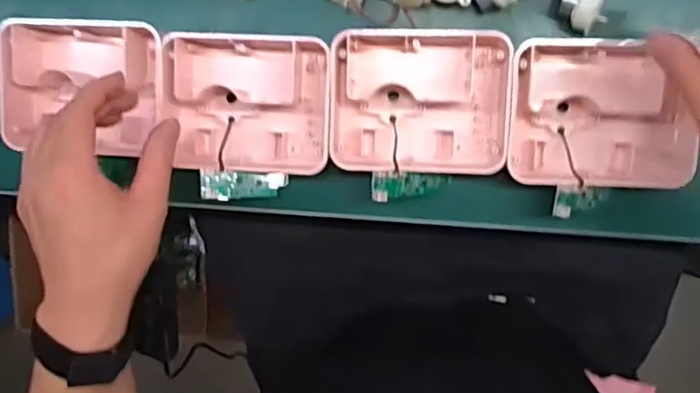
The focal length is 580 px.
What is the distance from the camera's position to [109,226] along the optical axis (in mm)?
354

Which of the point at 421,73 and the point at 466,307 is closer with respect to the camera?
the point at 421,73

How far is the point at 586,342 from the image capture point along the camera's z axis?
21.12 inches

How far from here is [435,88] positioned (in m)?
0.45

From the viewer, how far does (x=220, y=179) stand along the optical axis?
440 mm

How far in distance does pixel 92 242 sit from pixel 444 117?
0.27 meters

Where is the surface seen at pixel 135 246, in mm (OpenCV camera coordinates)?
(-135, 31, 365)

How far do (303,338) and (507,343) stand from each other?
0.653 feet

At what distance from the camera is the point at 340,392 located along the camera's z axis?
0.57m

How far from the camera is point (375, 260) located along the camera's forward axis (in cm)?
58.8

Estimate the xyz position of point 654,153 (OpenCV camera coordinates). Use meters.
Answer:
(0.224, -0.031, 0.427)

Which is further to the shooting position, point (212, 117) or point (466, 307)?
point (466, 307)

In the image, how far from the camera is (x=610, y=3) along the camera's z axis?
635 mm

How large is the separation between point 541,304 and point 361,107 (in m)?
0.28

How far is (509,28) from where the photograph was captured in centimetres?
43.6

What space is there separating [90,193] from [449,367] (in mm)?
382

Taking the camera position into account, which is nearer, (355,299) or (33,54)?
(33,54)

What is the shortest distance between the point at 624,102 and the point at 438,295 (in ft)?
0.84

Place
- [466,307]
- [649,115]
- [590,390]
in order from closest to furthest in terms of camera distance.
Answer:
[649,115]
[590,390]
[466,307]

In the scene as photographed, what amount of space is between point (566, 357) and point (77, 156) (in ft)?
1.48

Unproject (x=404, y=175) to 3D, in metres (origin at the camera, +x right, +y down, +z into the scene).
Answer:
(0.041, -0.016, 0.435)

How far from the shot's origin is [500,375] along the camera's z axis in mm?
562

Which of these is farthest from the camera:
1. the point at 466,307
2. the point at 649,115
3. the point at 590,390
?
the point at 466,307
